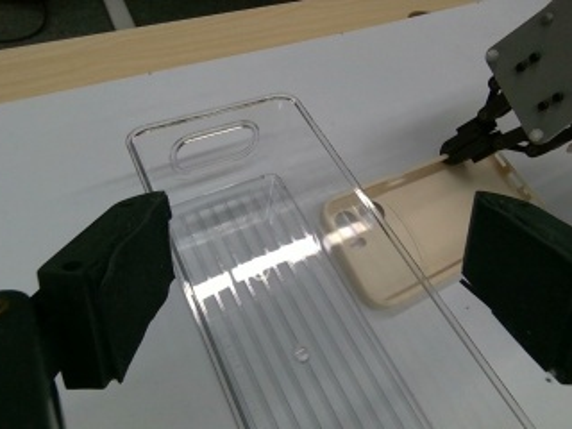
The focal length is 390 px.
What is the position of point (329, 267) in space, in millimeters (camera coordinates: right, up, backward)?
(29, -35, -254)

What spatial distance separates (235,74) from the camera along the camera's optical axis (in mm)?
347

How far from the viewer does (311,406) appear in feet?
0.68

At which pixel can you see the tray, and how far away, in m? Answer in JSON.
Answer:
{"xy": [274, 269], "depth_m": 0.249}

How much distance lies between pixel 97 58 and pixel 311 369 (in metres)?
0.34

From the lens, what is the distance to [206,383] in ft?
0.68

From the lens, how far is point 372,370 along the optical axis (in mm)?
222

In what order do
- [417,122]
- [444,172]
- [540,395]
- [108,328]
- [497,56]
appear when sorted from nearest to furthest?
1. [108,328]
2. [497,56]
3. [540,395]
4. [444,172]
5. [417,122]

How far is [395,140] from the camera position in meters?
0.33

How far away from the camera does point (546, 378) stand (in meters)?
0.23

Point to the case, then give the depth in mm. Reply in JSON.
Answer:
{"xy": [415, 242], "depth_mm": 274}

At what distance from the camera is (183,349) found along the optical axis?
0.22 metres

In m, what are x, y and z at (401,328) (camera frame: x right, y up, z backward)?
(0.072, -0.070, -0.239)

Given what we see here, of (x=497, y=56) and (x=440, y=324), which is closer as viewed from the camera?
(x=497, y=56)

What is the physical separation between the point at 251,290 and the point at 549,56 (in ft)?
0.65

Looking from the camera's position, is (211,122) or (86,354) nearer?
(86,354)

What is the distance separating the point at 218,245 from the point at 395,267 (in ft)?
0.39

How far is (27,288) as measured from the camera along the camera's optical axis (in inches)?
8.88

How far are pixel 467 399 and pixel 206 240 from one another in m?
0.18
